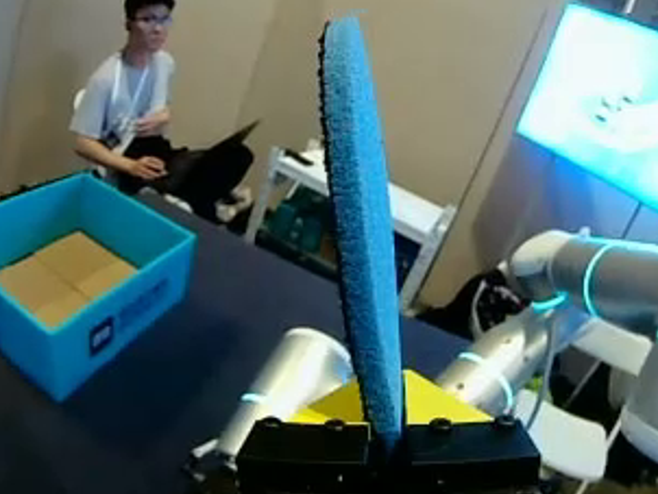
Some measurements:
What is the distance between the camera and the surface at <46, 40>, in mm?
1727 millimeters

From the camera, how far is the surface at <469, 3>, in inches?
78.1 inches

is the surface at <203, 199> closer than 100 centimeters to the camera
No

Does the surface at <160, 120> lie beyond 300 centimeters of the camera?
No

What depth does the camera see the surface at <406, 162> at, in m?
2.334 meters

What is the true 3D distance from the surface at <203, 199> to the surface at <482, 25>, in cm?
155.2 centimeters

